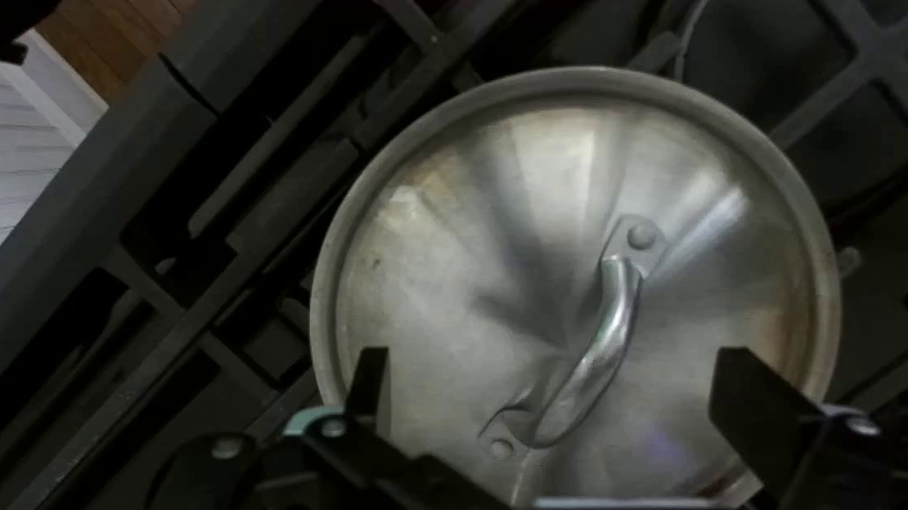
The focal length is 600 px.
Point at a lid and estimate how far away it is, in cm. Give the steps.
Position in the image: (579, 235)
Edges: (313, 287), (837, 283)
Size in pixels = sqrt((837 - 313)^2 + (287 - 283)^2) = 524 px
Physical size ≈ 18.9 cm
Distance from the camera = focal length * physical size / size in pixels = 600 * 18.9 / 524 = 21.6 cm
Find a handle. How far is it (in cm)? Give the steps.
Position in the image: (543, 415)
Edges: (525, 444), (659, 231)
Size in pixels = sqrt((659 - 525)^2 + (444 - 231)^2) = 252 px
Physical size ≈ 8.9 cm
Distance from the camera = focal length * physical size / size in pixels = 600 * 8.9 / 252 = 21.2 cm
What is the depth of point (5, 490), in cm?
32.5
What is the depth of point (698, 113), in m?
0.20
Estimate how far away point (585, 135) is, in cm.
21.0
